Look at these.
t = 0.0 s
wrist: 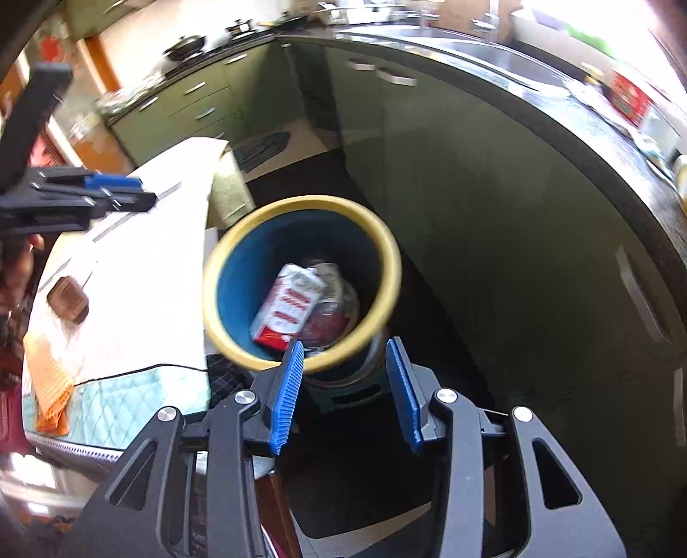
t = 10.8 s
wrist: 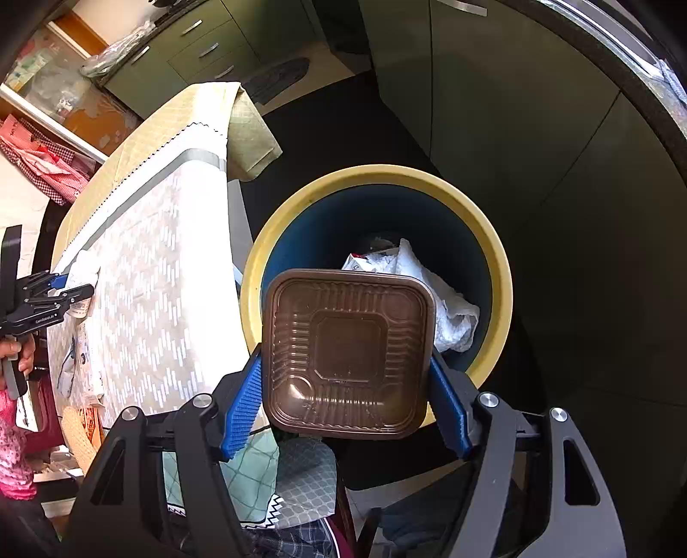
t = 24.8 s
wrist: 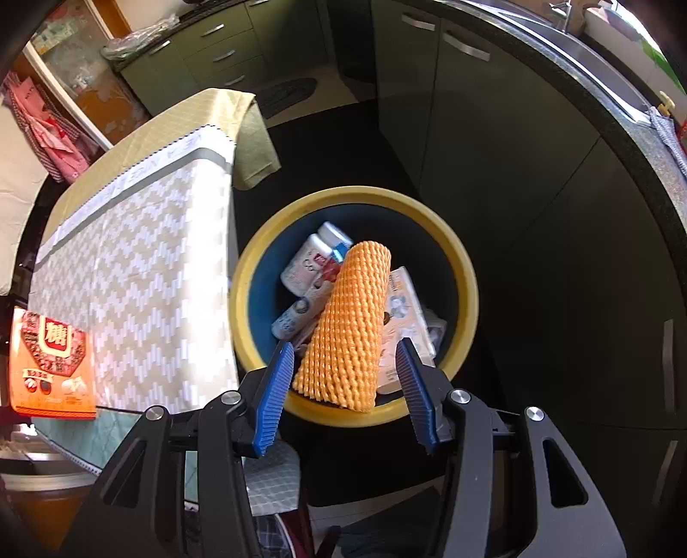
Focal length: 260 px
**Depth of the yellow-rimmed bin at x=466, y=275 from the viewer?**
0.221 metres

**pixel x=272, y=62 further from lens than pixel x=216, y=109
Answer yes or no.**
yes

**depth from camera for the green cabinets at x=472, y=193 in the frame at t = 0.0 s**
0.441 metres

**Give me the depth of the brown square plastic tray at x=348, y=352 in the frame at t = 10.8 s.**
0.103 metres

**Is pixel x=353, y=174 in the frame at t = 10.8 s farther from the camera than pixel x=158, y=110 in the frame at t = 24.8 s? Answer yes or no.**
no

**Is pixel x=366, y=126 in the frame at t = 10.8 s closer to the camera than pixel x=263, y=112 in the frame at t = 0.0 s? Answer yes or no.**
yes

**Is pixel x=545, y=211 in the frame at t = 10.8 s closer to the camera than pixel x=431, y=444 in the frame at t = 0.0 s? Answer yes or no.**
no

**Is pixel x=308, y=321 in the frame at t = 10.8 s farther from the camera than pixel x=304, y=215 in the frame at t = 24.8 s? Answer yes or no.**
no

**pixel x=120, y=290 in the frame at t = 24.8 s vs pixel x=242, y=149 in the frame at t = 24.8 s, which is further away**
pixel x=242, y=149 in the frame at t = 24.8 s

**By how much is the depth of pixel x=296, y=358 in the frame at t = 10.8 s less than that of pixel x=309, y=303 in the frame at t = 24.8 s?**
0.169 metres

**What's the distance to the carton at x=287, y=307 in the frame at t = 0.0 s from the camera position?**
0.322 metres

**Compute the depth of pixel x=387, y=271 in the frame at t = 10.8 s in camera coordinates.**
0.255 metres

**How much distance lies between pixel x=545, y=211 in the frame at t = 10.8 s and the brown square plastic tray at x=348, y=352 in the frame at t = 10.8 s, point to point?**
0.482 metres

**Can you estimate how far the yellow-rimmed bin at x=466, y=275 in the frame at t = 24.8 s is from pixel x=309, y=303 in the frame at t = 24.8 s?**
0.158 metres

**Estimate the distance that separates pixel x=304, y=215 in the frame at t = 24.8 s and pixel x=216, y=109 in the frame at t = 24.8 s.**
0.236 metres

